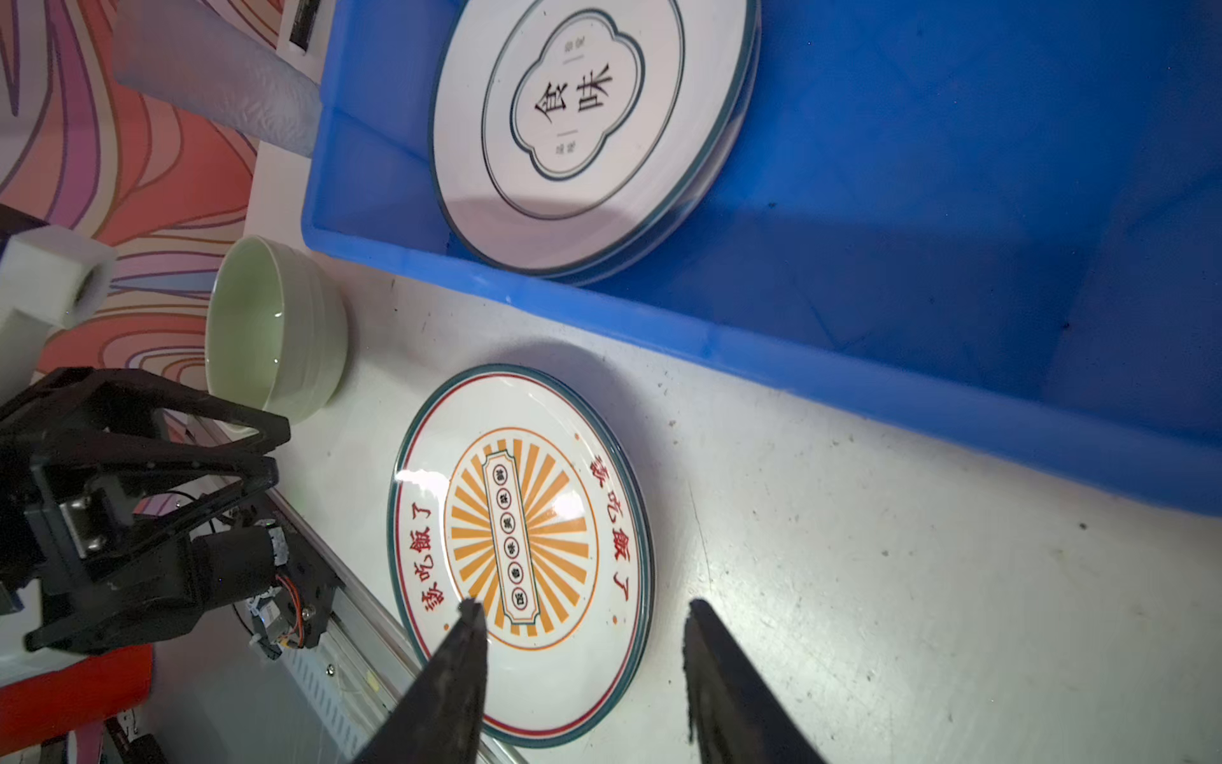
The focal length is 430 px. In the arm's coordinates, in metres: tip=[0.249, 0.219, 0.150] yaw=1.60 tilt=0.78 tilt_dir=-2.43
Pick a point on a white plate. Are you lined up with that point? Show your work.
White plate: pixel (519, 529)
Going straight down, the gripper lands at: (729, 515)
Error right in the picture ≈ -0.126 m
Error up in the picture ≈ -0.016 m
Picture right, in the arm's axes = (cos(yaw), sin(yaw)) = (cos(1.60), sin(1.60)) = (-0.029, 1.000)
Picture up, in the arm's axes = (-sin(yaw), cos(yaw)) = (-1.000, -0.029)
Move = error right × picture right + error up × picture up = -0.126 × (-0.029, 1.000) + (-0.016) × (-1.000, -0.029) = (0.020, -0.126) m
New position = tip + move = (0.249, 0.219) + (0.020, -0.126) = (0.269, 0.093) m
Distance to move = √(0.020² + (-0.126)²) = 0.128 m
Lined up (within 0.02 m)? 0.128 ≥ 0.02, so no
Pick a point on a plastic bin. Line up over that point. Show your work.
Plastic bin: pixel (944, 256)
Going straight down, the gripper lands at: (729, 515)
Error right in the picture ≈ 0.089 m
Error up in the picture ≈ 0.102 m
Picture right, in the arm's axes = (cos(yaw), sin(yaw)) = (cos(1.60), sin(1.60)) = (-0.029, 1.000)
Picture up, in the arm's axes = (-sin(yaw), cos(yaw)) = (-1.000, -0.029)
Move = error right × picture right + error up × picture up = 0.089 × (-0.029, 1.000) + 0.102 × (-1.000, -0.029) = (-0.105, 0.086) m
New position = tip + move = (0.249, 0.219) + (-0.105, 0.086) = (0.144, 0.305) m
Distance to move = √((-0.105)² + 0.086²) = 0.136 m
Lined up before the move (within 0.02 m)? 0.136 ≥ 0.02, so no
